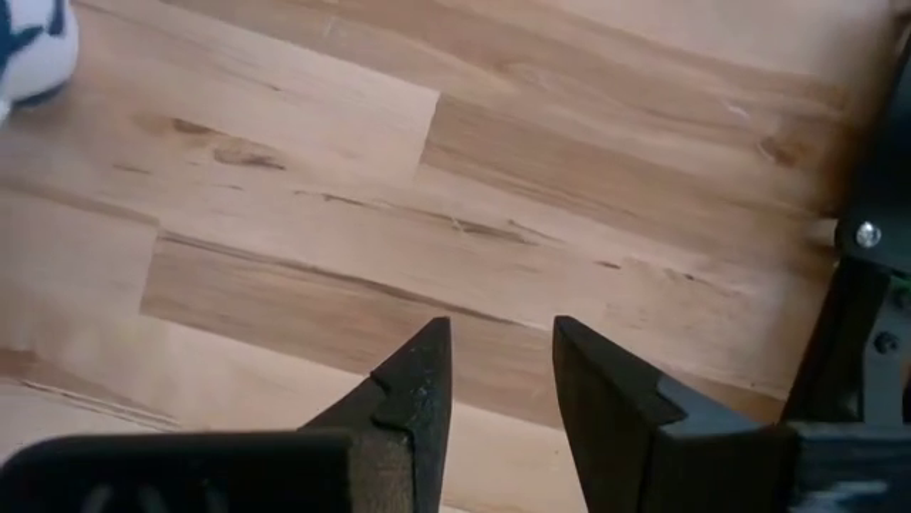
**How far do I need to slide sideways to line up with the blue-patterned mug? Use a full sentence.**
Measured sideways from the fingers, the position of the blue-patterned mug is 6.5in to the left.

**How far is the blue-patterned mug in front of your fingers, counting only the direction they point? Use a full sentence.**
The approach depth from the fingertips to the blue-patterned mug is about 3.5in.

